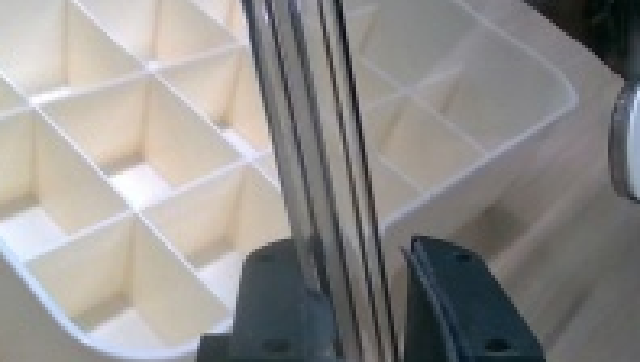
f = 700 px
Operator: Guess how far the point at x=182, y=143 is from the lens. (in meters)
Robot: The camera is 0.312m from the point at x=182, y=143.
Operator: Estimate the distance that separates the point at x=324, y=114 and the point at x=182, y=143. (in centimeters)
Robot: Estimated: 24.2cm.
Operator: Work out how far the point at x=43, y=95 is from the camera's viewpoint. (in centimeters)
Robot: I'd say 34.5cm.
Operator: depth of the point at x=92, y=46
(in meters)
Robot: About 0.330m from the camera.
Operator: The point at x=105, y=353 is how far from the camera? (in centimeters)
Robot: Roughly 17.3cm from the viewpoint.
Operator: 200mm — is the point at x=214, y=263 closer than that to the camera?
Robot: Nope.
